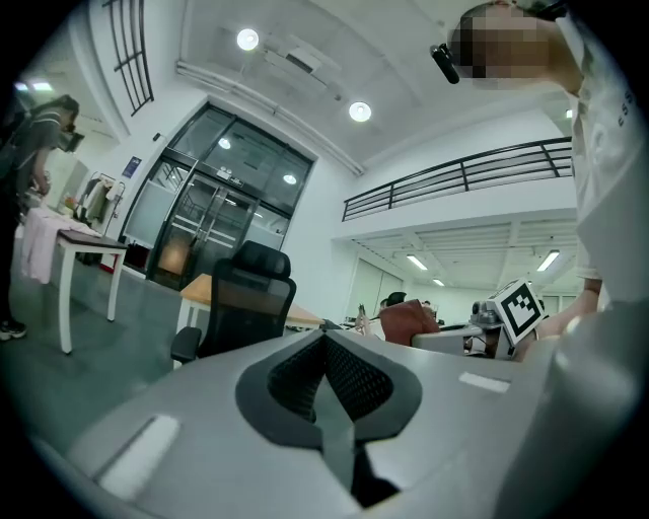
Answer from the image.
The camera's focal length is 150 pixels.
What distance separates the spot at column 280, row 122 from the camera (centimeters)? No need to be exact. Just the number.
313
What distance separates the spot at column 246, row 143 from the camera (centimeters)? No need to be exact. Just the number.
305
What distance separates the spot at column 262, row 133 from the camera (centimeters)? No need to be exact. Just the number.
321
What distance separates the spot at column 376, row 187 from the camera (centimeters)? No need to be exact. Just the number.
349
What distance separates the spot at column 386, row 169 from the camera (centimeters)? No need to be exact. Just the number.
344
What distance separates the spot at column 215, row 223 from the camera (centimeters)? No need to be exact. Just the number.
272
